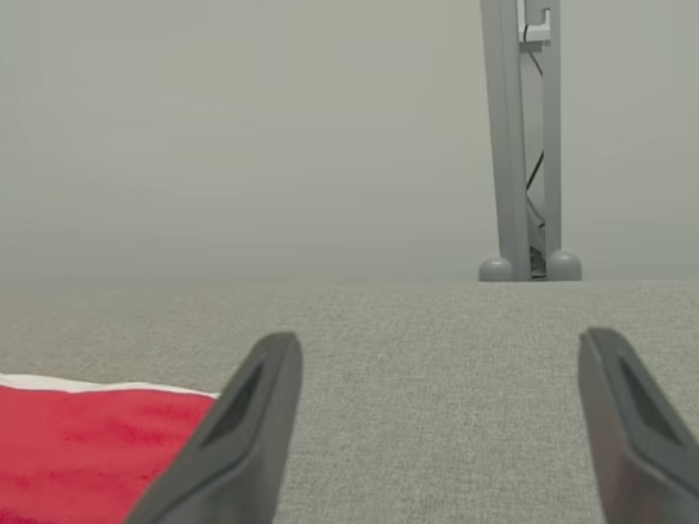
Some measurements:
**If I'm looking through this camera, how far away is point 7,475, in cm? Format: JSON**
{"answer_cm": 29}

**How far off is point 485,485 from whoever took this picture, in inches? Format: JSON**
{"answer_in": 12}

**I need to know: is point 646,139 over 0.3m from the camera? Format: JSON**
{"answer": true}

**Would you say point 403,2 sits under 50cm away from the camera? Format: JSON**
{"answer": false}

